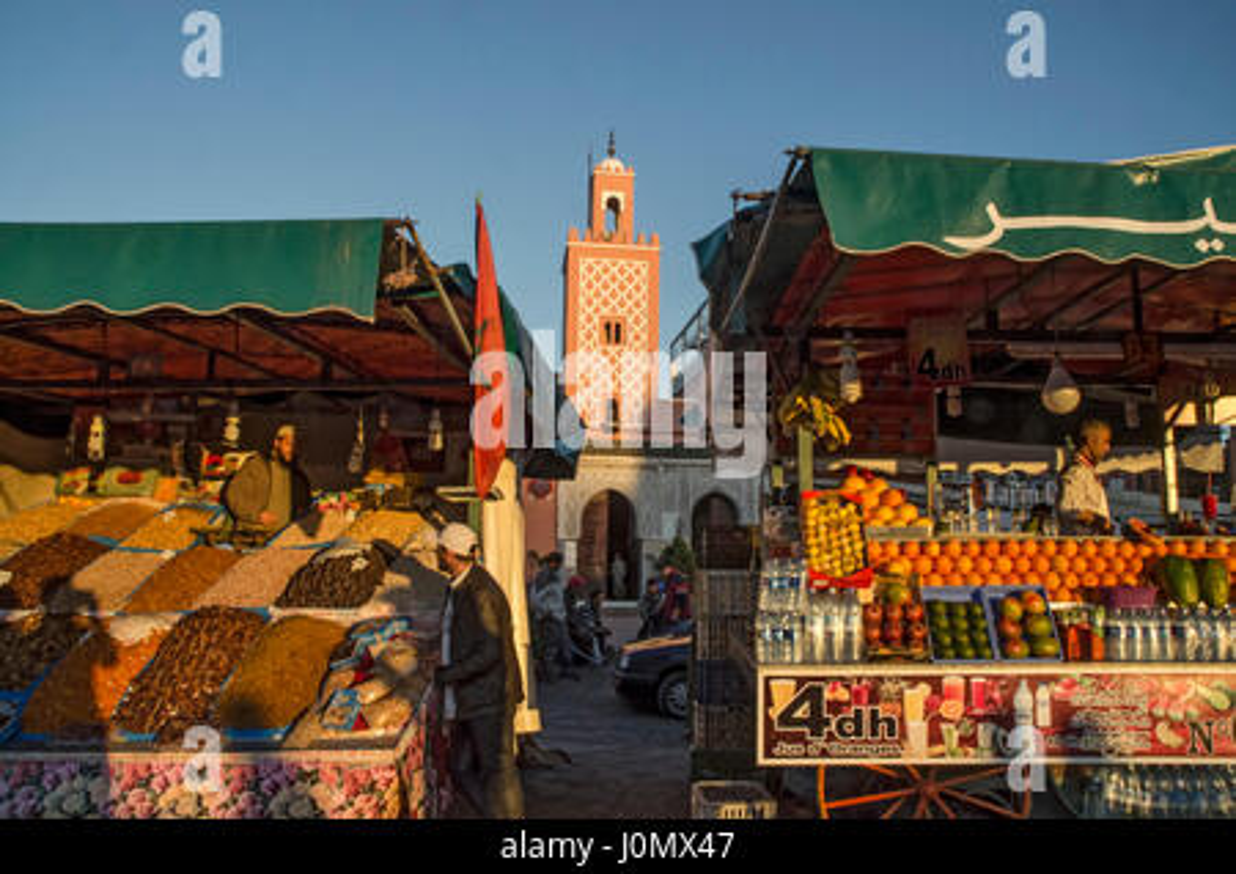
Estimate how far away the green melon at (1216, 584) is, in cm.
380.3
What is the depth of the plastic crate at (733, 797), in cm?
366.8
